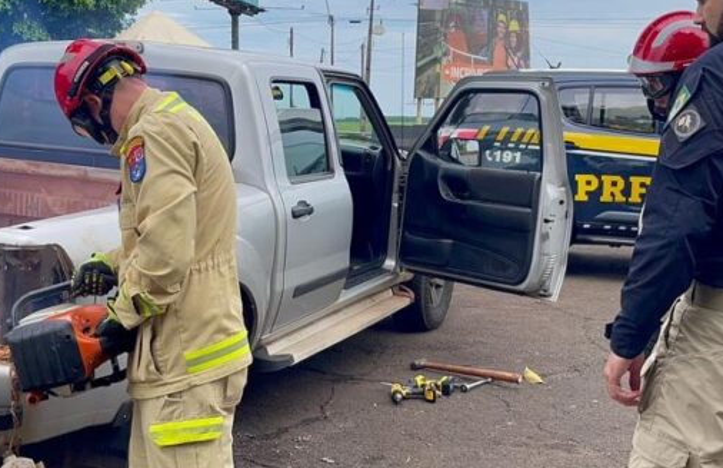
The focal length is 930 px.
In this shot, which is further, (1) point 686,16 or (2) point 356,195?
(2) point 356,195

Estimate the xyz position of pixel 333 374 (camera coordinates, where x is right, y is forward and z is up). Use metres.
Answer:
(-0.17, 5.83, -0.87)

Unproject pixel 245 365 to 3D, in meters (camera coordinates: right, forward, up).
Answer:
(-0.34, 2.75, -0.39)

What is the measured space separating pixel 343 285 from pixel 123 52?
2.88 meters

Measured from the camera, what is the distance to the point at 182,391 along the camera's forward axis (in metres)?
2.60

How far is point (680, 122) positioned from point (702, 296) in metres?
0.48

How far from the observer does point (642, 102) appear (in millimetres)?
8728

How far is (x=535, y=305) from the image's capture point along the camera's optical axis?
318 inches

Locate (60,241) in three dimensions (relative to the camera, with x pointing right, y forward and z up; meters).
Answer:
(-1.05, 3.24, -0.02)

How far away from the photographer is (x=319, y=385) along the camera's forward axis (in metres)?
5.59

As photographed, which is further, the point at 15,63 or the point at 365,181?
the point at 365,181

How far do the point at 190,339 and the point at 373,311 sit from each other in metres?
3.18

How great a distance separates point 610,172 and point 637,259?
21.7ft

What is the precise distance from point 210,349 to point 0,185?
3.02 metres

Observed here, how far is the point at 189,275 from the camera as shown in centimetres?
262

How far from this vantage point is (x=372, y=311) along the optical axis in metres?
5.73

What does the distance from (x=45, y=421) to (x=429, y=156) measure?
2.89 metres

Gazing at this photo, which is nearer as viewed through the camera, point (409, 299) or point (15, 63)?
point (15, 63)

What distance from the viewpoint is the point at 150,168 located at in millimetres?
2484

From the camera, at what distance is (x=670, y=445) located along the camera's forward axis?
8.02ft

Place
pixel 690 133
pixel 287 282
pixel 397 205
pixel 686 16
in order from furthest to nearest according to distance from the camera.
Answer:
pixel 397 205 → pixel 287 282 → pixel 686 16 → pixel 690 133

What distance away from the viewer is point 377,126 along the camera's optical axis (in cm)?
593

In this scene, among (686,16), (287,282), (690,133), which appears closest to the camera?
(690,133)
